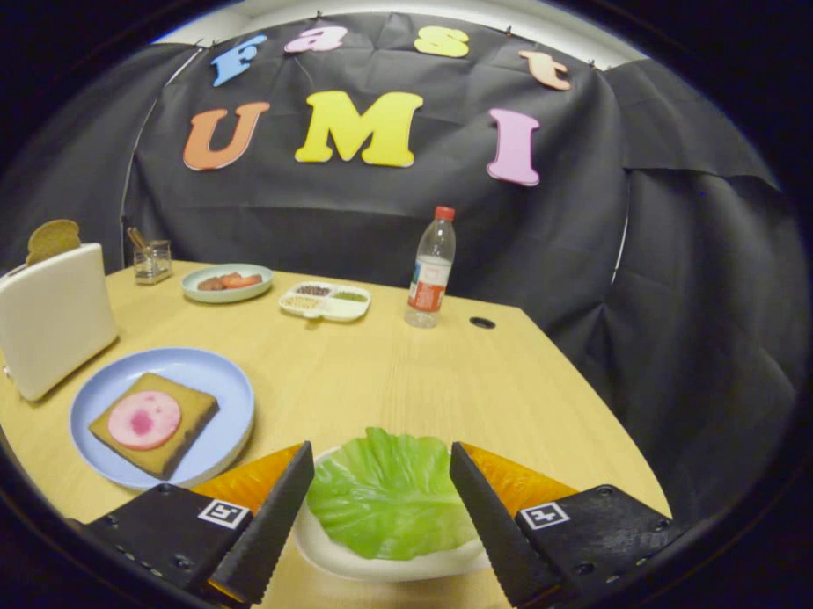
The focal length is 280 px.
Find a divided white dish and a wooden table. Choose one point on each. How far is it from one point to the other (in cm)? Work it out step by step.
Divided white dish: pixel (325, 301), depth ≈ 52.3 cm
Wooden table: pixel (386, 368), depth ≈ 36.0 cm
Gap across the image ≈ 16.4 cm
Depth gap = 52.3 - 36.0 = 16.3 cm
Total distance = sqrt(gap across the image^2 + depth gap^2) = sqrt(16.4^2 + 16.3^2) = 23.1 cm
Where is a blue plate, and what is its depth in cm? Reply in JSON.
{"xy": [210, 378], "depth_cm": 25.4}
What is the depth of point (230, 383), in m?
0.246
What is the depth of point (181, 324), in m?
0.375
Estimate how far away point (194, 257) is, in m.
0.774
